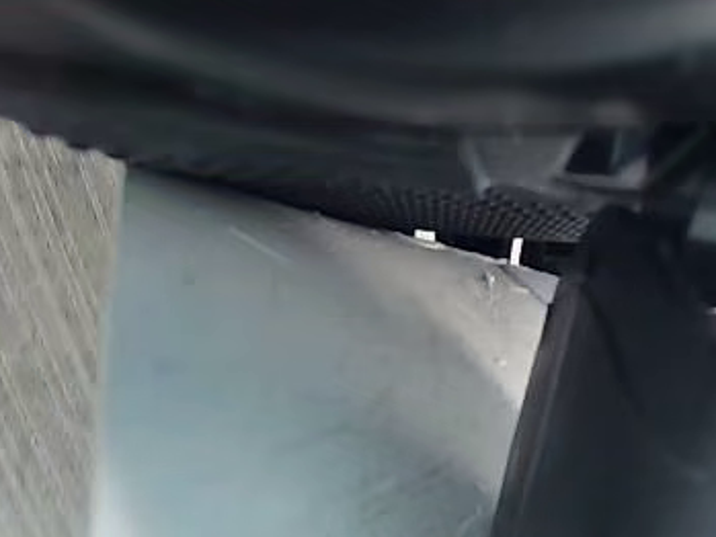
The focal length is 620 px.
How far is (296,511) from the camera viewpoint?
87 millimetres

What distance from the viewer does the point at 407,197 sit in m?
0.080

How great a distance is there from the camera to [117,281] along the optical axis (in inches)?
3.43

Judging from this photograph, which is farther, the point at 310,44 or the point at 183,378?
the point at 183,378

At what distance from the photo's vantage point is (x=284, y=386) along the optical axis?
89 mm

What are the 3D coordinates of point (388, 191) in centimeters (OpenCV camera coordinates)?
(0.4, -0.9, 7.8)

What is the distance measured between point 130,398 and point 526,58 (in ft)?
0.217

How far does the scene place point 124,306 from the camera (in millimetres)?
87

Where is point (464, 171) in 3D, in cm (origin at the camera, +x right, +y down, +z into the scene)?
(1.0, -0.9, 6.1)

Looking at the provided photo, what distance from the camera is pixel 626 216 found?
5.9 centimetres

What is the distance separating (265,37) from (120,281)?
4.6cm

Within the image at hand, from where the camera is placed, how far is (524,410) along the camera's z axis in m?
0.073

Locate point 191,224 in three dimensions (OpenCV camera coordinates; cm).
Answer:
(-2.1, -0.5, 8.8)

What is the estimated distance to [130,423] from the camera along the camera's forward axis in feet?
0.285

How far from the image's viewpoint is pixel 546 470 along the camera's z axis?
0.213 ft

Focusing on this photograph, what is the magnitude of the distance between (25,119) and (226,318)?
0.032 m

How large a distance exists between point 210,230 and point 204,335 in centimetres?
1.4

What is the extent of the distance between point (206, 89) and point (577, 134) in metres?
0.031

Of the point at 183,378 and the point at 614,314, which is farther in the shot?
the point at 183,378
